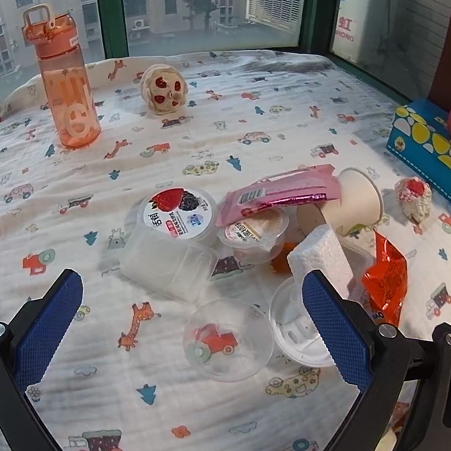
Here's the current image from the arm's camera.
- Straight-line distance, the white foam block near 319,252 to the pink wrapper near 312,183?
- 8.1 centimeters
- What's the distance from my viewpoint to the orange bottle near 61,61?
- 32.0 centimeters
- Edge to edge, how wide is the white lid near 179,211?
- 8.5 centimeters
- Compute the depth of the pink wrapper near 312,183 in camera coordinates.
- 24.9 centimeters
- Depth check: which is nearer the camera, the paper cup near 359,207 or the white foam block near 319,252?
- the white foam block
